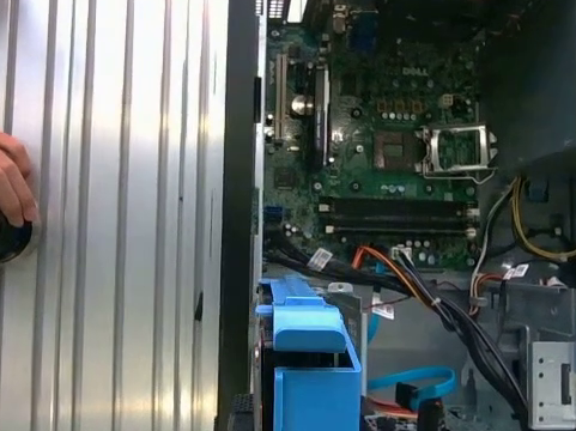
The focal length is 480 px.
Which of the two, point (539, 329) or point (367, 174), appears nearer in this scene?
point (539, 329)

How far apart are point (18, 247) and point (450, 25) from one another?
44.9 cm

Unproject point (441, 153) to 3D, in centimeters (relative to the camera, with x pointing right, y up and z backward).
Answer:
(15.5, 6.2, -49.2)

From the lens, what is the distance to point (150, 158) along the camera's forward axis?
0.485 meters

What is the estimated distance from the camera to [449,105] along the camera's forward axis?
49.0 cm

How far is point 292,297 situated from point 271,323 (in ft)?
0.038

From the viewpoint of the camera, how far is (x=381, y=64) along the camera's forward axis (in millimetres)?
496

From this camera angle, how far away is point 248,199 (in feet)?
1.024

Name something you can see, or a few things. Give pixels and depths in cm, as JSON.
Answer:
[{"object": "disk", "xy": [313, 401], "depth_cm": 11.1}]

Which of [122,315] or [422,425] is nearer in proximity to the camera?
[422,425]

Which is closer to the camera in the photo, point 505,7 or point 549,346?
point 549,346

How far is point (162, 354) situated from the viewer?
1.540 ft

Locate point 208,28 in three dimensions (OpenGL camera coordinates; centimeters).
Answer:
(-8.4, 19.8, -50.5)

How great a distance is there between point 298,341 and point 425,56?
0.455m

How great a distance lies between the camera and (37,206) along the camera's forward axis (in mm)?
466

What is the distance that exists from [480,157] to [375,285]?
0.557 ft

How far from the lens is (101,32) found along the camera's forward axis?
49.3 cm

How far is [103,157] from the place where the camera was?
18.91 inches
